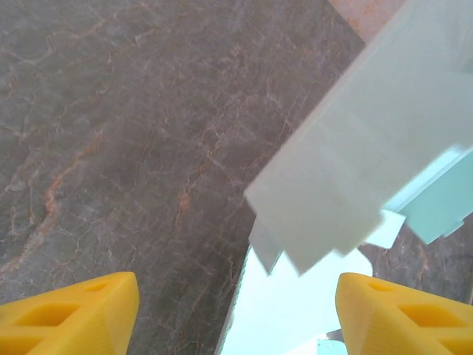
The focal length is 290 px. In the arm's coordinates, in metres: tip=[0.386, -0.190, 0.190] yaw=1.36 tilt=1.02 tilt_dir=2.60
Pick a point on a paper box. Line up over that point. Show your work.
Paper box: at (369, 148)
Going straight down, the gripper lands at: (139, 313)
Offset right in the picture ≈ 0.025 m
Offset up in the picture ≈ 0.036 m
Picture right, in the arm's axes = (cos(yaw), sin(yaw)) = (cos(1.36), sin(1.36)) = (0.209, 0.978)
Picture up, in the arm's axes = (-sin(yaw), cos(yaw)) = (-0.978, 0.209)
Move = offset right × picture right + offset up × picture up = 0.025 × (0.209, 0.978) + 0.036 × (-0.978, 0.209) = (-0.030, 0.032) m
Goal = tip + move = (0.386, -0.190) + (-0.030, 0.032) = (0.356, -0.158) m
Length of the move = √((-0.030)² + 0.032²) = 0.044 m
Lined up to begin with (within 0.02 m)? 0.044 ≥ 0.02, so no
